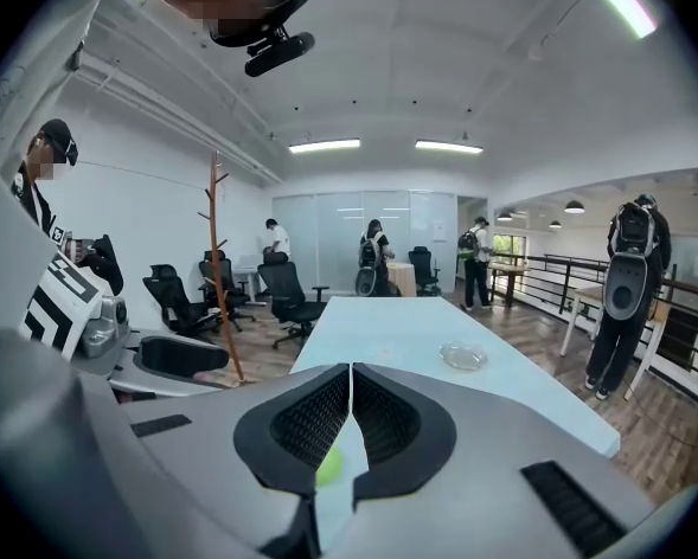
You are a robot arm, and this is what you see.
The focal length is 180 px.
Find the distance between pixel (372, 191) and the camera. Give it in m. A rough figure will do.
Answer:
3.4 meters
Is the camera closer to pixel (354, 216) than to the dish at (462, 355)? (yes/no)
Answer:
No
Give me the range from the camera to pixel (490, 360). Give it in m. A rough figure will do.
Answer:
0.5 meters
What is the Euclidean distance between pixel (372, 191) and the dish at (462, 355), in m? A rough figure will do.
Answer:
3.5 meters
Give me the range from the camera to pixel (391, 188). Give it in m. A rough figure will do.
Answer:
3.3 meters
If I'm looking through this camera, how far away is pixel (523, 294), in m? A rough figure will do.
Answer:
2.7 meters
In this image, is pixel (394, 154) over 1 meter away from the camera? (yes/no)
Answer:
Yes
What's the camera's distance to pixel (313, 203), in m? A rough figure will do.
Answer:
3.5 meters
